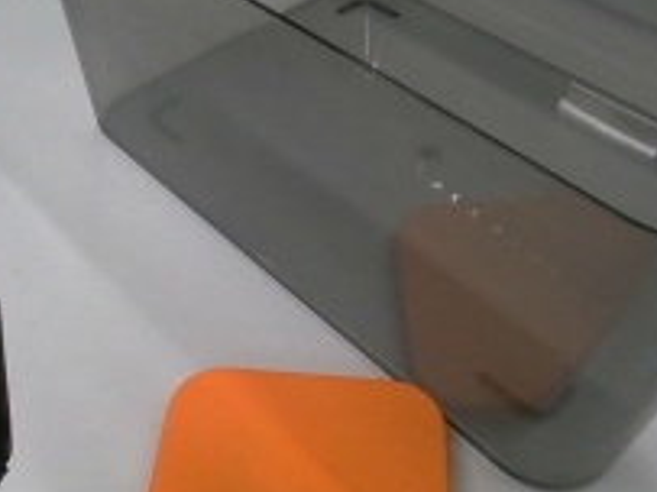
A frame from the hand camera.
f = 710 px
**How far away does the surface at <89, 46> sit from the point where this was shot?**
around 0.237 meters

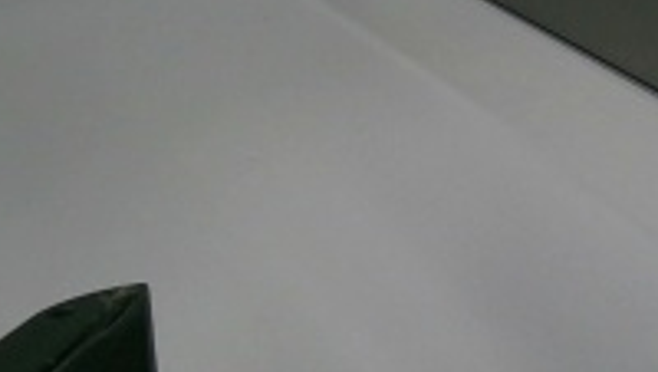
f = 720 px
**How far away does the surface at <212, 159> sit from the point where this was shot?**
around 0.223 meters

